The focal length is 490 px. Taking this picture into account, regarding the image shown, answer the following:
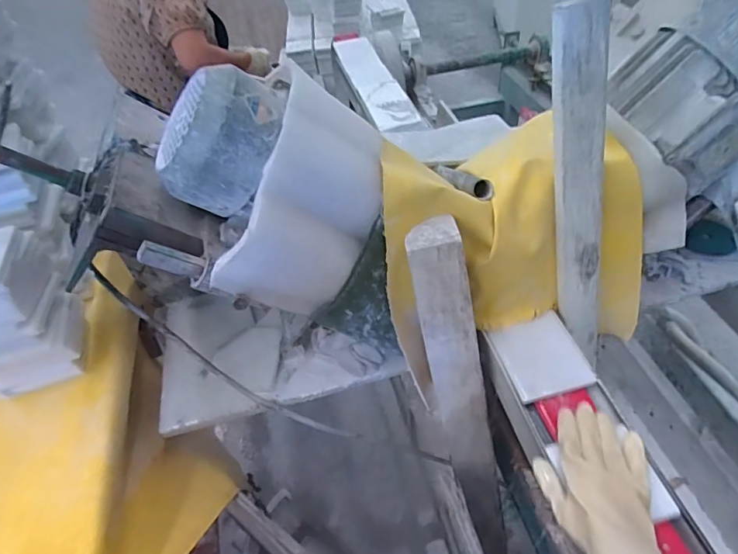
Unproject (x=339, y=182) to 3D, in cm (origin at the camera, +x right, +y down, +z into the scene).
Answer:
(-3.3, -10.5, 54.1)

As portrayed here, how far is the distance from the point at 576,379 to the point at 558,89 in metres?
0.34

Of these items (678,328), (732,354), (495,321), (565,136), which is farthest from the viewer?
(732,354)

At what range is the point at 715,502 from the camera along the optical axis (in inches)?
48.60

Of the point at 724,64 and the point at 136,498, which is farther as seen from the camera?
the point at 136,498

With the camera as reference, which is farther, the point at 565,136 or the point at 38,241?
the point at 38,241

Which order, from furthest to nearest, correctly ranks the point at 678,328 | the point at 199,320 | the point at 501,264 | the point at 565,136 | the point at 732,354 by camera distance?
the point at 732,354 > the point at 678,328 > the point at 199,320 > the point at 501,264 > the point at 565,136

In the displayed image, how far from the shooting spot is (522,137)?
681 millimetres

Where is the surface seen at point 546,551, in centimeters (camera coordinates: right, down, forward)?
(26.6, 41.1, 72.1)

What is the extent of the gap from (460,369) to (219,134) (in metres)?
0.40

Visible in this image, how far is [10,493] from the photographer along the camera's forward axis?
56.2 cm

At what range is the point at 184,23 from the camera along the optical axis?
1286mm

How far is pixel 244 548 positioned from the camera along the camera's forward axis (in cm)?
122.7

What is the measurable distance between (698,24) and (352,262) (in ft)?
1.64

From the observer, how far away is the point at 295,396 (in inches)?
28.04

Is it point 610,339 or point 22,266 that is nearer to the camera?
point 22,266

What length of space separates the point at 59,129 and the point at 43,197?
0.16 metres

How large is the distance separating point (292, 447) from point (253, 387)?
779mm

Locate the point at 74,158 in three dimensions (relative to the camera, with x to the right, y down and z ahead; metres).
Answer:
(-0.501, -0.202, 0.844)

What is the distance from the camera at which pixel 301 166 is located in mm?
512

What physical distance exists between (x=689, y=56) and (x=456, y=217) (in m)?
0.34

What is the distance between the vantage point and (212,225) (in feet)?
1.90

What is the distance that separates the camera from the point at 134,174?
0.56 meters
